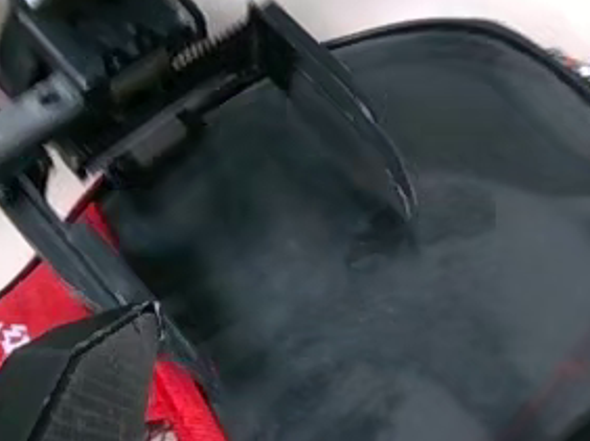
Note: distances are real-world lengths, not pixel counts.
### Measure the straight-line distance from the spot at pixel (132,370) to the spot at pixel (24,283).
approx. 17.1 centimetres

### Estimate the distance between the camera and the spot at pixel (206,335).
approx. 22.8 centimetres

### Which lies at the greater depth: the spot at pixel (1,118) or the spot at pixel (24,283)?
the spot at pixel (24,283)

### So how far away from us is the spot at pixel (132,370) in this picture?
approx. 9.4 centimetres

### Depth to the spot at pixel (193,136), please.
approx. 25.3 centimetres

